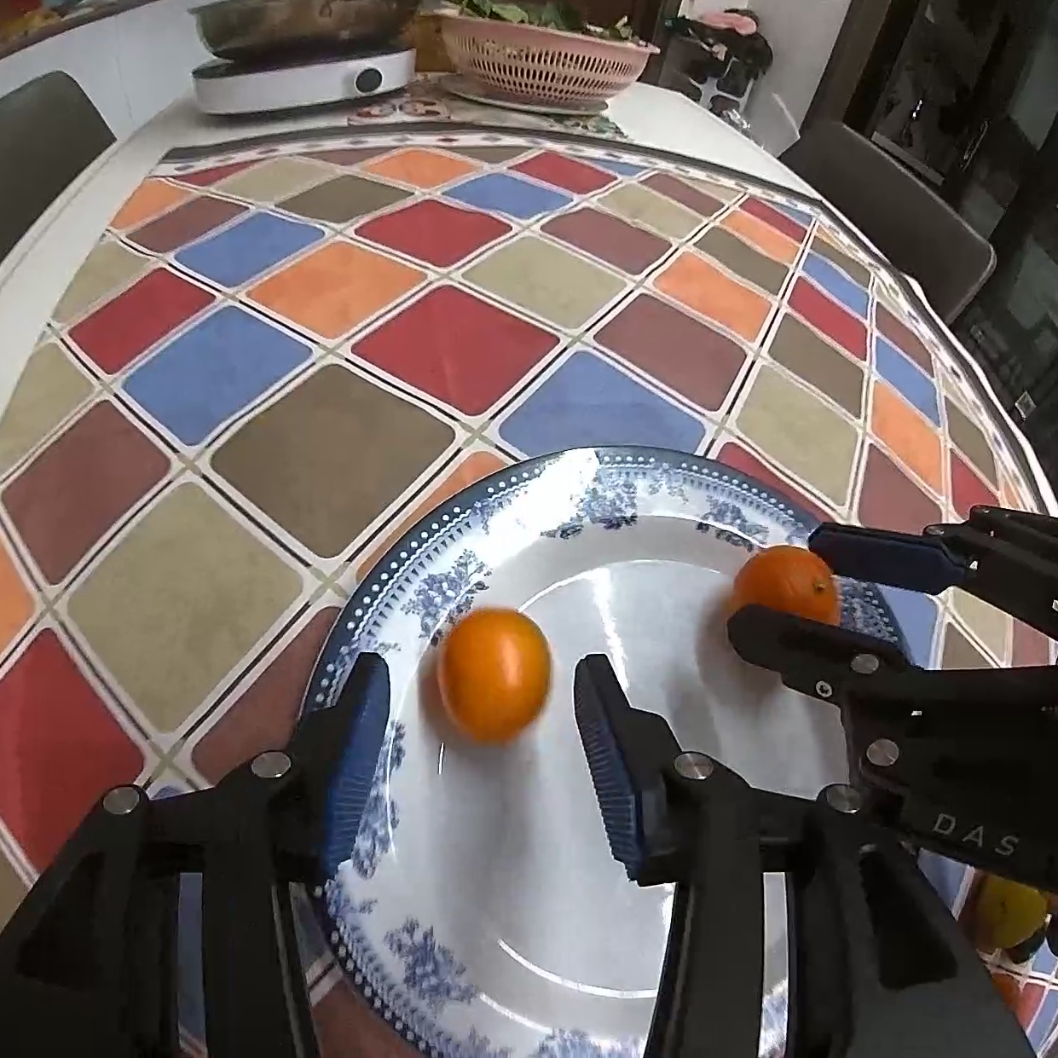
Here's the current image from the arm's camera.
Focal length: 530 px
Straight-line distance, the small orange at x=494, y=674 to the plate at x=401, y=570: 4 centimetres.
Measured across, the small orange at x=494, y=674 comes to 3 centimetres.
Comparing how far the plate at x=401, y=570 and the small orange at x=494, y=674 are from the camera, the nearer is the small orange.
